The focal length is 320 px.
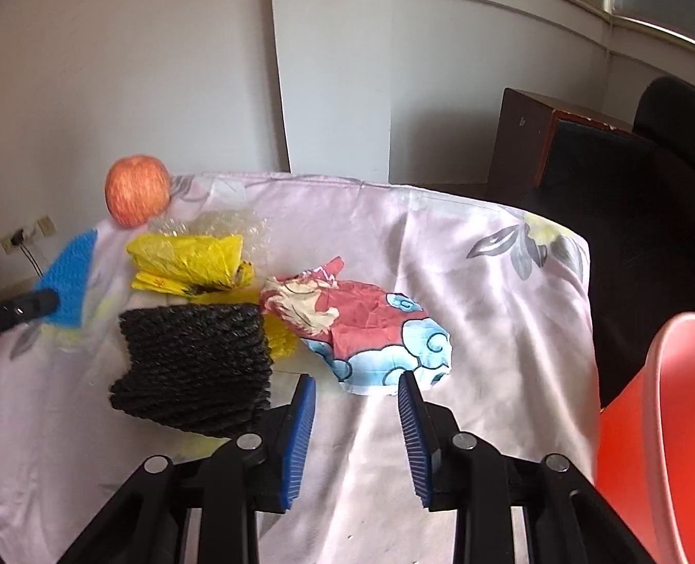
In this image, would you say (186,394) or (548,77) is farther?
(548,77)

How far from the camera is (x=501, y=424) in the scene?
0.139 metres

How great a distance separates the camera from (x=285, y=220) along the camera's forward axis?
27.4 centimetres

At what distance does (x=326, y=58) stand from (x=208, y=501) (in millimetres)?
805

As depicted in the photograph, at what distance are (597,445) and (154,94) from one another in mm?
1083

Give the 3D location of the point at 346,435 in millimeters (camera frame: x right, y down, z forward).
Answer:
(-1, 76, 144)

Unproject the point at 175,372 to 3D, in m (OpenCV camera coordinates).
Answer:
(-0.094, 0.048, 0.149)

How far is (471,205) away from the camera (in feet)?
0.836

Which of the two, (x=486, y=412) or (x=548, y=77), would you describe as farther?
(x=548, y=77)

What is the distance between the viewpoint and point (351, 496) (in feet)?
0.399

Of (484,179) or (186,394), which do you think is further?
(484,179)

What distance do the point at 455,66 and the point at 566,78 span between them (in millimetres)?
506

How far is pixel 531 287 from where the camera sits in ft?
0.678

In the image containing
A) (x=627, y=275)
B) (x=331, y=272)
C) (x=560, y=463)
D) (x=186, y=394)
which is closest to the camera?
(x=560, y=463)

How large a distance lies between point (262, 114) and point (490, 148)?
2.735ft

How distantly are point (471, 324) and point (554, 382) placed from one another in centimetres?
6.3

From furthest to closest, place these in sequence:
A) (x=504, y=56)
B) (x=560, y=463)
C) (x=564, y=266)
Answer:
(x=504, y=56), (x=564, y=266), (x=560, y=463)

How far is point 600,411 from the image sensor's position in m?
0.133

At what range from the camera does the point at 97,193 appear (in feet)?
2.684

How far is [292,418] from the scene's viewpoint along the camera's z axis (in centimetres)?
9.0

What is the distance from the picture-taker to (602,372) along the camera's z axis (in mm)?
359

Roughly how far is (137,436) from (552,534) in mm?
197

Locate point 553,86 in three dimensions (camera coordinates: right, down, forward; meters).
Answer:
(0.784, -0.777, 0.863)
